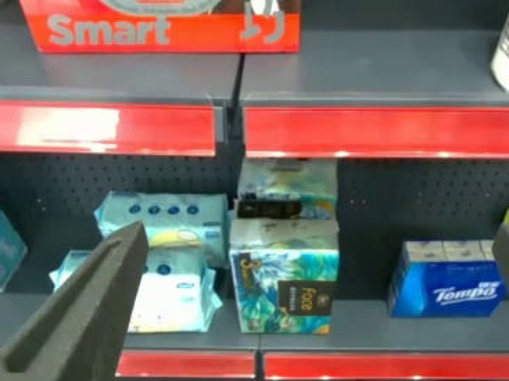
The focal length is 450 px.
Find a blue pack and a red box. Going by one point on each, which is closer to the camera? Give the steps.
Blue pack: pixel (448, 284), depth ~ 63.2 cm
Red box: pixel (78, 27), depth ~ 39.3 cm
Compare the depths: 39.3 < 63.2
Closer to the camera: red box
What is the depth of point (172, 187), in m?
0.804
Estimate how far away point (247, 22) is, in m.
0.396
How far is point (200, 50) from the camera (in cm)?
41.3
